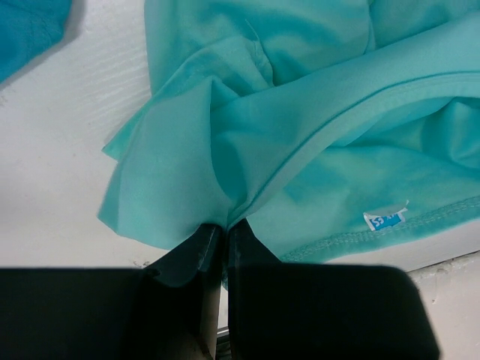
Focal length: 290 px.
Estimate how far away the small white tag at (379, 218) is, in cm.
19.6
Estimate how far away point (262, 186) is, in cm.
14.1
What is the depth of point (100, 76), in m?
0.205
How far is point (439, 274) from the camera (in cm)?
35.1
